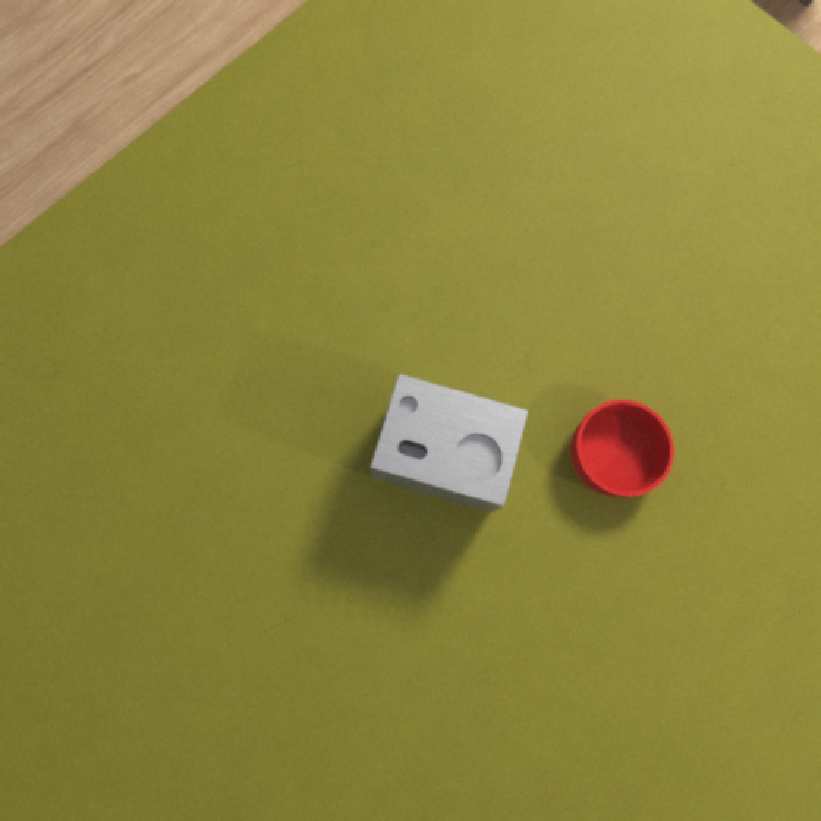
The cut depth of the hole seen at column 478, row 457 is 0.5 cm.
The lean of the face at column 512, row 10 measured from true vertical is 90°.
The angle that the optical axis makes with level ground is 77°.
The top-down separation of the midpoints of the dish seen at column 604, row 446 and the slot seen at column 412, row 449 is 16.6 cm.
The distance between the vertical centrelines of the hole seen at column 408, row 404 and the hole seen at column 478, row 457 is 6.2 cm.
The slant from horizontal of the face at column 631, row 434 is 0°.
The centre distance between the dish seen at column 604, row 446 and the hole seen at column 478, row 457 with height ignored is 12.1 cm.
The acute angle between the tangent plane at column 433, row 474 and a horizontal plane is 0°.
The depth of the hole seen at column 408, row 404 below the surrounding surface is 0.5 cm.
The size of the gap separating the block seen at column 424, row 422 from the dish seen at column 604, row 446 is 4.7 cm.
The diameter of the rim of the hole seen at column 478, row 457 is 3.4 cm.
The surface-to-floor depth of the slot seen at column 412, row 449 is 2.1 cm.
